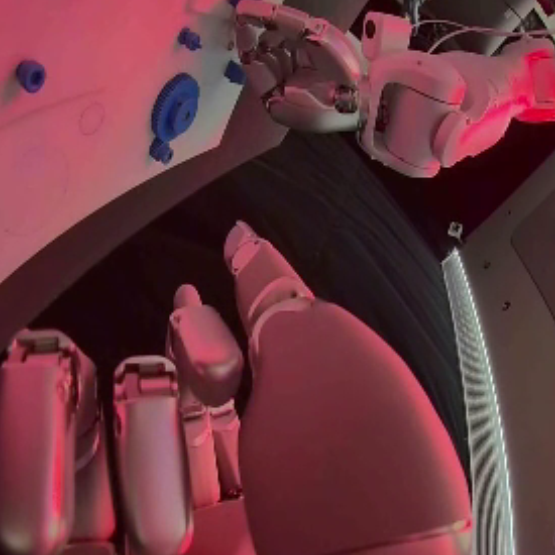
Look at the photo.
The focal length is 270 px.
Need depth of pixel 436,204 from the camera. Answer in centimeters. Round it.

It's about 269 centimeters away.

Say the depth of pixel 459,196. Answer in centimeters. Round it.

That's 265 centimeters.

Is pixel 477,319 at less than 100 centimeters from the camera?

no

What's the range from the camera to pixel 120,132? Answer in centimeters. Round it.

I'd say 21 centimeters.

Distance from pixel 416,204 to pixel 459,196? Answer in centimeters. Round it.

Close to 55 centimeters.

depth of pixel 416,204
Answer in centimeters. Round it.

Maybe 270 centimeters.

Pixel 489,267 — depth? Answer in centimeters. Round it.

It's about 217 centimeters away.

Tell me the distance from the viewpoint to pixel 434,212. Answer in centimeters. Round it.

Close to 270 centimeters.

